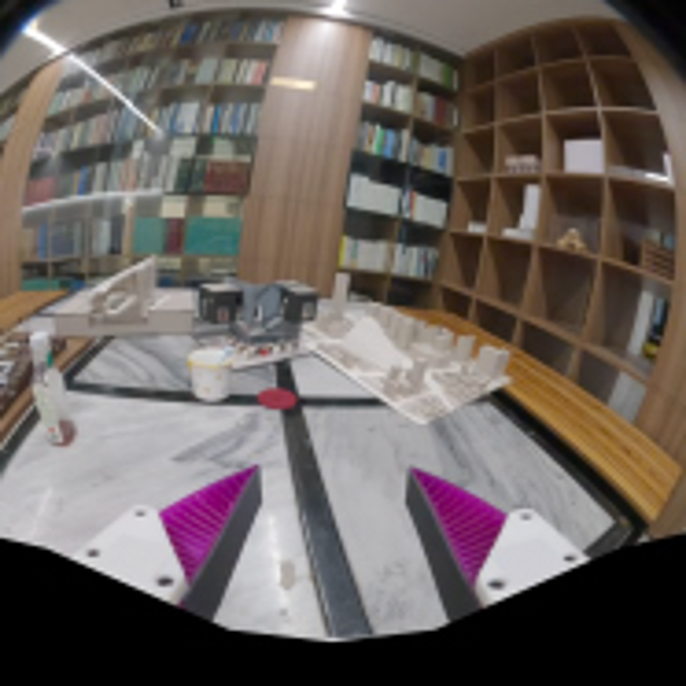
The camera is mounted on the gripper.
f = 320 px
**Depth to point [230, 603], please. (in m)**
0.25 metres

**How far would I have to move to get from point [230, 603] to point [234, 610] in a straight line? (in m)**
0.01 metres

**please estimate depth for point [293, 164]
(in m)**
2.16 metres

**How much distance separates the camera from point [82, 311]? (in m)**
0.81 metres

